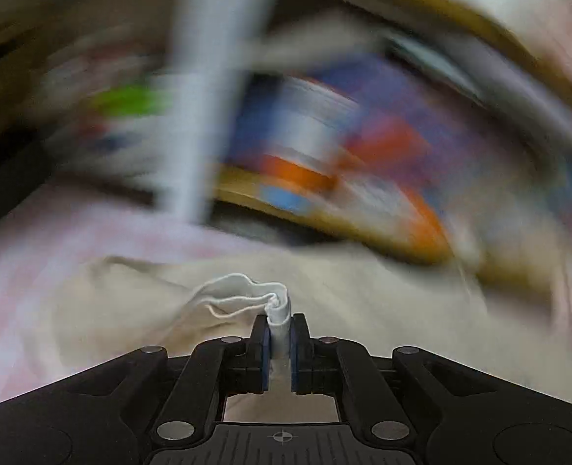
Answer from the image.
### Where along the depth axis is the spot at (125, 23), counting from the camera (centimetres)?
44.8 centimetres, roughly.

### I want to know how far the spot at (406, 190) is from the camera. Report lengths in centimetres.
Approximately 47.9 centimetres.

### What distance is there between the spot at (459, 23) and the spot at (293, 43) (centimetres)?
That's roughly 18.7 centimetres.

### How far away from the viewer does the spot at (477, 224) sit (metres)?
That's 0.494 metres.

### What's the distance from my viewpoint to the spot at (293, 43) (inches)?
14.0 inches or so.

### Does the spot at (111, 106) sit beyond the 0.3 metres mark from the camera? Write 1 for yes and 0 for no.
1

